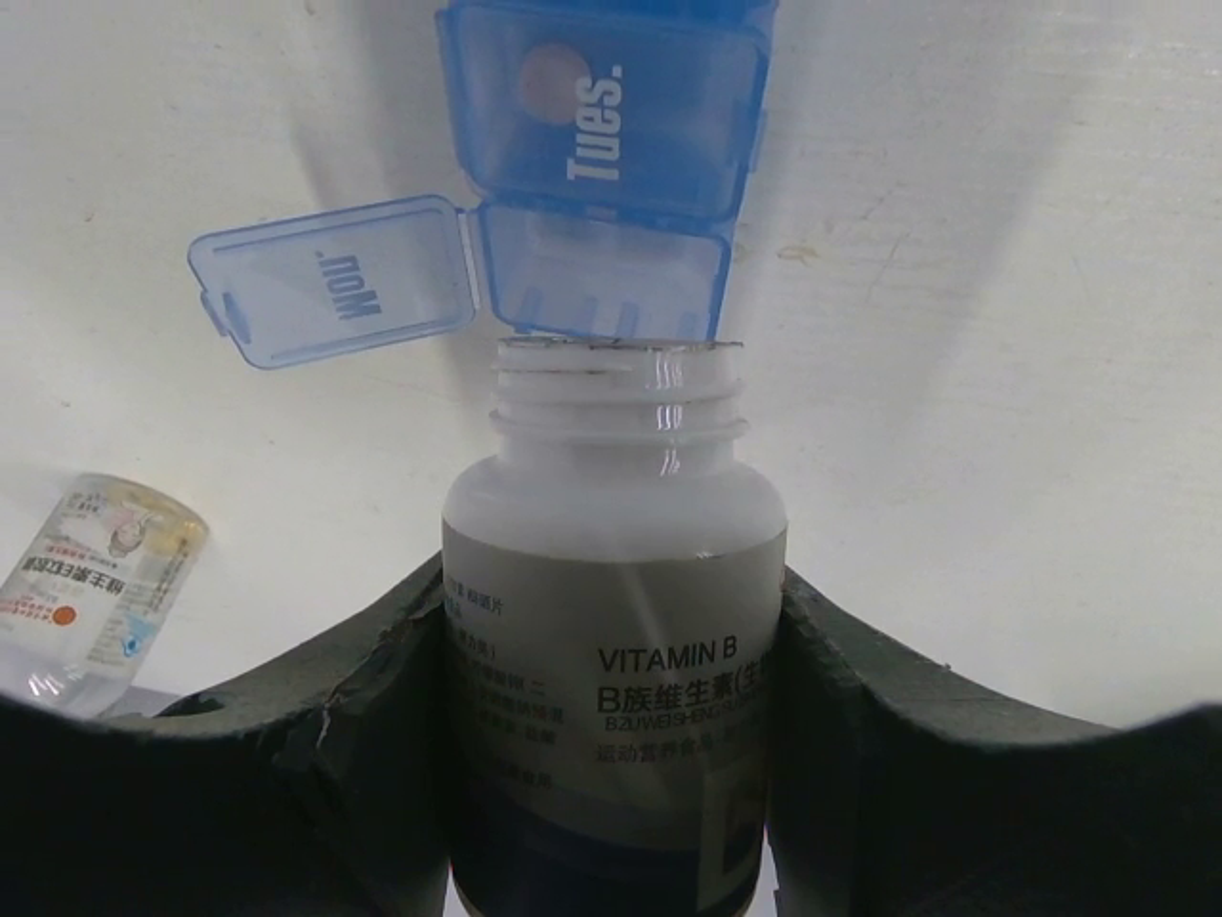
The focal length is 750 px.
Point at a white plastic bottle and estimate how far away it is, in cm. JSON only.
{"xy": [617, 549], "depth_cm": 8.9}
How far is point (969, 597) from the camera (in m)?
0.23
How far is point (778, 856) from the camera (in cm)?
10.7
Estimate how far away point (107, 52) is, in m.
0.12
